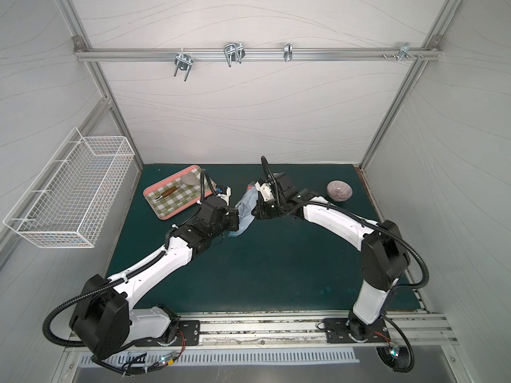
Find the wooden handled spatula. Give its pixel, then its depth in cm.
(189, 178), 115.7 cm
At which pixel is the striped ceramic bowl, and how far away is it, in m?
(339, 191), 1.116 m
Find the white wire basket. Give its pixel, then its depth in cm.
(88, 173), 77.0 cm
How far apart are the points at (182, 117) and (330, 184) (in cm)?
74.8
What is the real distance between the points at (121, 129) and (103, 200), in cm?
52.4
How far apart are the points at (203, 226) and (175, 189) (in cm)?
54.1
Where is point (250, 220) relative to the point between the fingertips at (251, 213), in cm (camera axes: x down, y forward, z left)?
2.4, -1.1, 0.5
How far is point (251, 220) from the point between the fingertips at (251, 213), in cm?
3.2
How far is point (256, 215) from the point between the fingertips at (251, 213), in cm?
9.6
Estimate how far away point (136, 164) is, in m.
1.215
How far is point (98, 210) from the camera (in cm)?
62.7
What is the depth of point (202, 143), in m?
1.154
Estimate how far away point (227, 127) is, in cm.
109.9
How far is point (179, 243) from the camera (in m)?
0.558
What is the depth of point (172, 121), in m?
1.054
